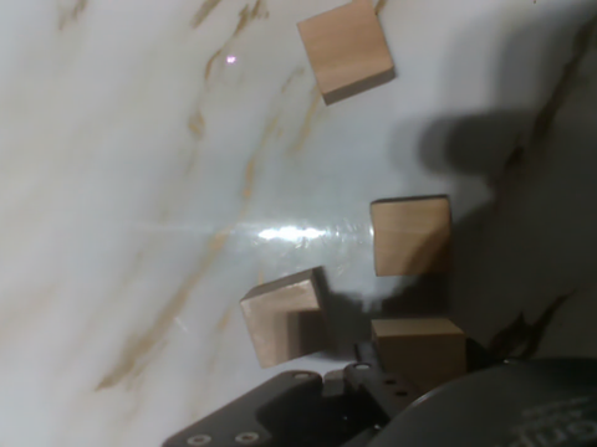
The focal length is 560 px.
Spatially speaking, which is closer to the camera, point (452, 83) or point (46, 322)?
point (452, 83)

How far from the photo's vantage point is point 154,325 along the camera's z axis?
262 mm

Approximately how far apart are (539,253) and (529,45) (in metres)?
0.091

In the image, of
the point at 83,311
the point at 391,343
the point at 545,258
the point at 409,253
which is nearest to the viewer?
the point at 391,343

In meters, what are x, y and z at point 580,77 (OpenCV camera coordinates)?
(0.121, -0.063, 0.239)

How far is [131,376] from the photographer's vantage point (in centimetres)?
26.4

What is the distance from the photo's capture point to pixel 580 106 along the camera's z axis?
239 mm

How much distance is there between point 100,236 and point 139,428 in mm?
91

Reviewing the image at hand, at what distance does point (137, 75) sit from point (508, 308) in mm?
196

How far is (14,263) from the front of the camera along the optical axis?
0.267m

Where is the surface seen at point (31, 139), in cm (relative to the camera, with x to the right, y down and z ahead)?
(-12.2, -3.8, 26.4)

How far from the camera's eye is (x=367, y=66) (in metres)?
0.218

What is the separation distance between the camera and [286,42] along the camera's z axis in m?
0.250

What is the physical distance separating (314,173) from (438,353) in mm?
109

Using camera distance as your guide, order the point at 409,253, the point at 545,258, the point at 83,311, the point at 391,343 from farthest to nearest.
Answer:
the point at 83,311 → the point at 545,258 → the point at 409,253 → the point at 391,343

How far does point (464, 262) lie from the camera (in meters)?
0.247

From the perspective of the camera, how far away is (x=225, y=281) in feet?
0.846

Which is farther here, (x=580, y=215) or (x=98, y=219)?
(x=98, y=219)

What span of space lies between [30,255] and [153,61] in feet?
0.348

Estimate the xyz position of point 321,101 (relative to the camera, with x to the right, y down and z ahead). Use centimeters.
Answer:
(1.0, -5.5, 25.0)

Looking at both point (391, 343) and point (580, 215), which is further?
point (580, 215)

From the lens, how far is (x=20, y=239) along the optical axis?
0.875 feet

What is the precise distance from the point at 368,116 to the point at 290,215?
0.185 feet
